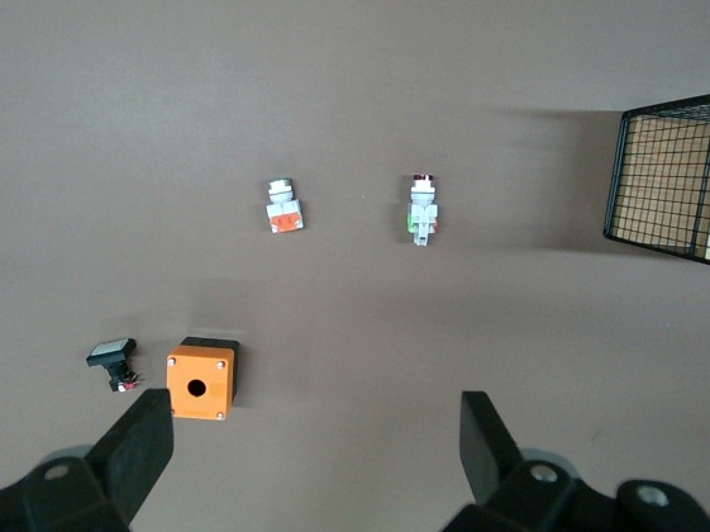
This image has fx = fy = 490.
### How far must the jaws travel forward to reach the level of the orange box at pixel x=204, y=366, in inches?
Approximately 15.7 in.

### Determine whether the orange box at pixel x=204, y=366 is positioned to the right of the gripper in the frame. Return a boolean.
False

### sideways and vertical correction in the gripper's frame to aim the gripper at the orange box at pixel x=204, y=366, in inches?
Left 6.2 in, down 5.1 in.

